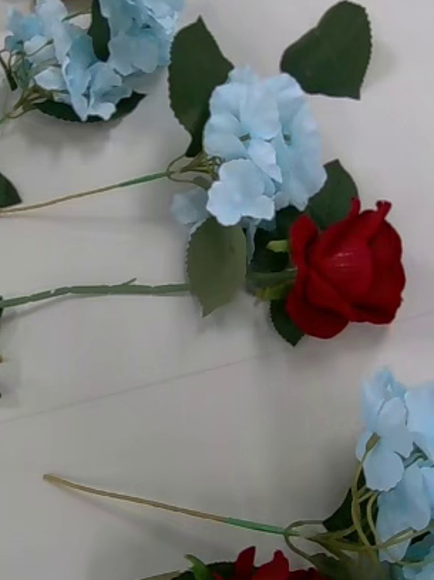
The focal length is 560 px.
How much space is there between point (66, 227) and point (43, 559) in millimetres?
265

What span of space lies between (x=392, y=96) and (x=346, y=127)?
0.056m

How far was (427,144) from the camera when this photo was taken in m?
0.484

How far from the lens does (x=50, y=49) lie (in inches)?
21.02

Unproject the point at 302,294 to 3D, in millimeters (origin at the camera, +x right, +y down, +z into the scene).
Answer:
(56, 3, 375)

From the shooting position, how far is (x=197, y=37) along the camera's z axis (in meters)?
0.393

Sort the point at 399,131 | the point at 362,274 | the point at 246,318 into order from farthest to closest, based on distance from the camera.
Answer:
the point at 399,131 → the point at 246,318 → the point at 362,274

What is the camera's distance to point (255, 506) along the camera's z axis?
34.4cm

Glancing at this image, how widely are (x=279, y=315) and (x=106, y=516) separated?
0.180 m

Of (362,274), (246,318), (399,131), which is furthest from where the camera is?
(399,131)

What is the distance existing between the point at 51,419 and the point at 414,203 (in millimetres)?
322

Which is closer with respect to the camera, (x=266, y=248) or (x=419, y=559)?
(x=419, y=559)

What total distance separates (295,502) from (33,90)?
1.485 feet

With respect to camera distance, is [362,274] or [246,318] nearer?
[362,274]

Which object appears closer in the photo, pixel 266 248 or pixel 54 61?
pixel 266 248

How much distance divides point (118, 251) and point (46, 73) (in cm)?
20.3

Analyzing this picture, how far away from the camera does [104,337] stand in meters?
0.418

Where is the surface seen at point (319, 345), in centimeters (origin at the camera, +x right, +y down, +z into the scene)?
(7.1, 3.9, 39.6)

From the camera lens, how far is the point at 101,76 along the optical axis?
0.516m

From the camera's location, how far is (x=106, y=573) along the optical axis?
0.331 metres

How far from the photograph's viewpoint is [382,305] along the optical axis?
0.371m

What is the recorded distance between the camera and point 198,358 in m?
0.401

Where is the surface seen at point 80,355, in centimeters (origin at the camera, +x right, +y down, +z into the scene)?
(-10.2, 4.9, 41.1)
